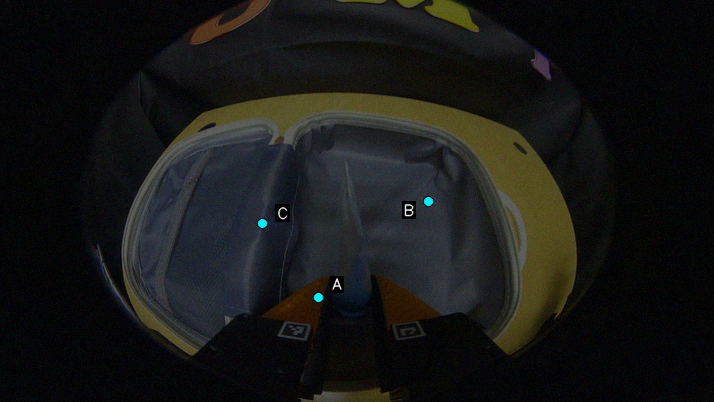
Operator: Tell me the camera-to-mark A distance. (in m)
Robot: 0.101
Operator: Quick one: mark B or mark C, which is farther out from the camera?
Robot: mark B
